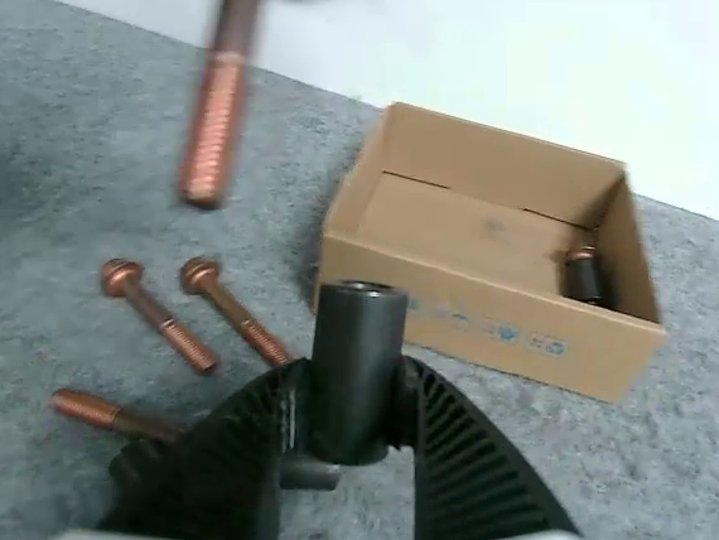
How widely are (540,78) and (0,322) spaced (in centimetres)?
37.1

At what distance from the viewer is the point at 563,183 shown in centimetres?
36.1

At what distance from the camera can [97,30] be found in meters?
0.51

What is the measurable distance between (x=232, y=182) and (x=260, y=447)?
0.28 m

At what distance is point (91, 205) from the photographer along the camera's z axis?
32.3cm

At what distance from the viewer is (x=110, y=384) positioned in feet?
0.78

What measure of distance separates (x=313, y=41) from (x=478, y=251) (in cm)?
24.5

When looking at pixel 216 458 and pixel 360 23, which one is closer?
pixel 216 458

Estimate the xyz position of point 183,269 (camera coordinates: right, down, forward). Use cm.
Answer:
(-8.5, 0.0, 27.9)

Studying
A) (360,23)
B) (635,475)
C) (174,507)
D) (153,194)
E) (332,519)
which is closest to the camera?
(174,507)

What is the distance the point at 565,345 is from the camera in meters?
0.25

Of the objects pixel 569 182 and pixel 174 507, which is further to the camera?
pixel 569 182

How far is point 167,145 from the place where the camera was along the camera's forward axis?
38.1cm

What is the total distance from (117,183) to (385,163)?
6.58 inches

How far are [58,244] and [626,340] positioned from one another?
10.86 inches

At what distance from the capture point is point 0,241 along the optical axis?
292 millimetres

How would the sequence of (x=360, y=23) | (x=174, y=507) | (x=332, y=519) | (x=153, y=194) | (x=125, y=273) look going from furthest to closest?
(x=360, y=23) → (x=153, y=194) → (x=125, y=273) → (x=332, y=519) → (x=174, y=507)

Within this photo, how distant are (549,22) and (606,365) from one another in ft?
0.85

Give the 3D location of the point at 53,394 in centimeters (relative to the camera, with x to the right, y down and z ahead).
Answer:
(-11.8, 4.8, 22.6)

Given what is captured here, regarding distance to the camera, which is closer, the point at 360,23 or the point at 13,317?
the point at 13,317

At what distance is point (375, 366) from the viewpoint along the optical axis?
119 millimetres

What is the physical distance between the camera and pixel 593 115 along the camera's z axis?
1.365 feet

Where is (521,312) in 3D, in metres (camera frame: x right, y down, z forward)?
(0.071, 0.018, 0.246)
